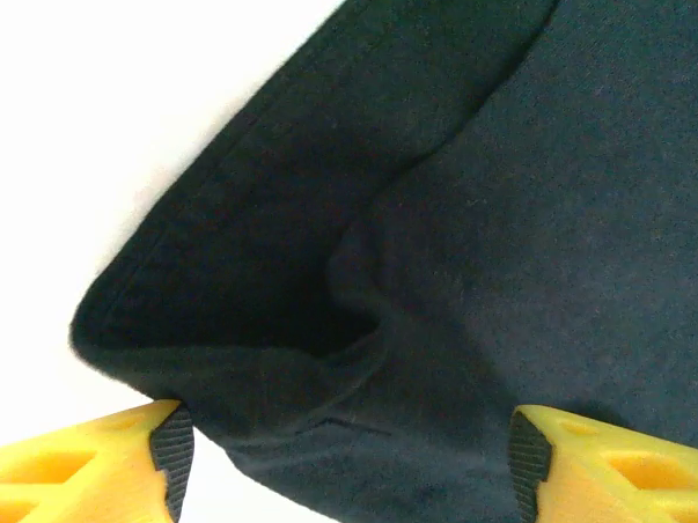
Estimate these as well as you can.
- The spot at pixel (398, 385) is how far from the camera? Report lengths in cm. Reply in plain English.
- The camera sees the spot at pixel (398, 385) at a depth of 11.0 centimeters.
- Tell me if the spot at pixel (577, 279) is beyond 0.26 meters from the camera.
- nope
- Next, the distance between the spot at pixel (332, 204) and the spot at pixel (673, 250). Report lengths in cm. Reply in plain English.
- The spot at pixel (673, 250) lies at a distance from the spot at pixel (332, 204) of about 10.1 centimeters.
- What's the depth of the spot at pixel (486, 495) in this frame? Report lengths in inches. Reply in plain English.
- The spot at pixel (486, 495) is at a depth of 5.3 inches.
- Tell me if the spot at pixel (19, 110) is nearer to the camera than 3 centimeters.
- nope
